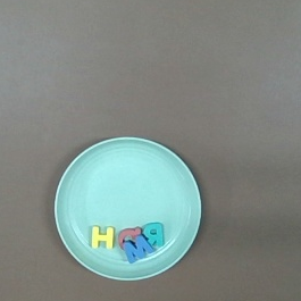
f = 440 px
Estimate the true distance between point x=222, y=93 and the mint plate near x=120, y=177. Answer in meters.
They're about 0.183 m apart.
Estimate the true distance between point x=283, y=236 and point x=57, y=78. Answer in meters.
They're about 0.392 m apart.
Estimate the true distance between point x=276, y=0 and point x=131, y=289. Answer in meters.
They're about 0.453 m apart.
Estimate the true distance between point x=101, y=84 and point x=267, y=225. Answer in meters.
They're about 0.310 m apart.
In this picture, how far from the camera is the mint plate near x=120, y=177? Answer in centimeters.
I'd estimate 61.5 cm.
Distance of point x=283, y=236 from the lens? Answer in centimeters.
Close to 64.4 cm.
